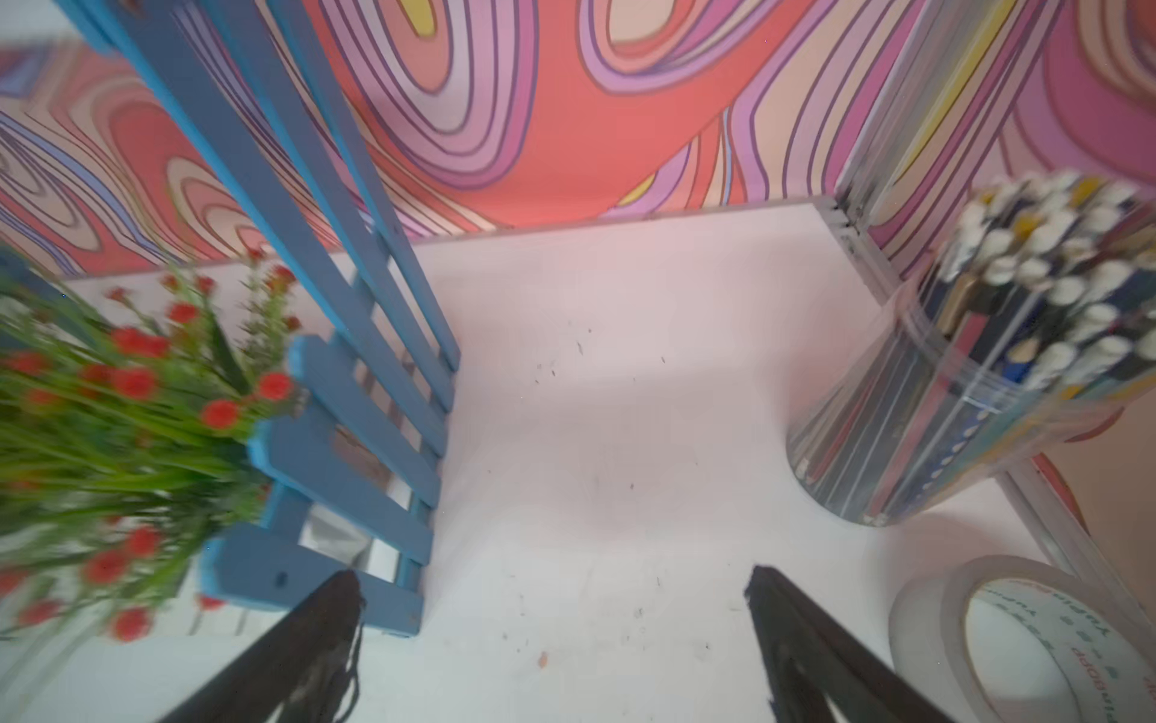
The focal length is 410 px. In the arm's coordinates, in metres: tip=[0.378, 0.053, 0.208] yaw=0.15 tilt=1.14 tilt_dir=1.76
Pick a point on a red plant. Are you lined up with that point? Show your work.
Red plant: pixel (106, 566)
Spot straight below the gripper: (588, 664)
Error right in the picture: about -0.174 m
Error up in the picture: about 0.016 m
Picture right, in the arm's axes = (cos(yaw), sin(yaw)) = (cos(0.15), sin(0.15)) = (0.989, 0.149)
Picture up, in the arm's axes = (-sin(yaw), cos(yaw)) = (-0.149, 0.989)
Move = error right * picture right + error up * picture up = -0.174 * (0.989, 0.149) + 0.016 * (-0.149, 0.989) = (-0.174, -0.010) m
New position = tip + move = (0.378, 0.053) + (-0.174, -0.010) = (0.204, 0.043) m
Length of the move = sqrt((-0.174)^2 + (-0.010)^2) = 0.174 m
Lined up (within 0.02 m)? 0.174 >= 0.02, so no
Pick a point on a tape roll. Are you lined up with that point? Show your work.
Tape roll: pixel (1001, 628)
Spot straight below the gripper: (588, 664)
Error right in the picture: about 0.235 m
Error up in the picture: about 0.017 m
Picture right, in the arm's axes = (cos(yaw), sin(yaw)) = (cos(0.15), sin(0.15)) = (0.989, 0.149)
Picture up, in the arm's axes = (-sin(yaw), cos(yaw)) = (-0.149, 0.989)
Move = error right * picture right + error up * picture up = 0.235 * (0.989, 0.149) + 0.017 * (-0.149, 0.989) = (0.230, 0.052) m
New position = tip + move = (0.378, 0.053) + (0.230, 0.052) = (0.608, 0.105) m
Length of the move = sqrt(0.230^2 + 0.052^2) = 0.236 m
Lined up (within 0.02 m)? 0.236 >= 0.02, so no
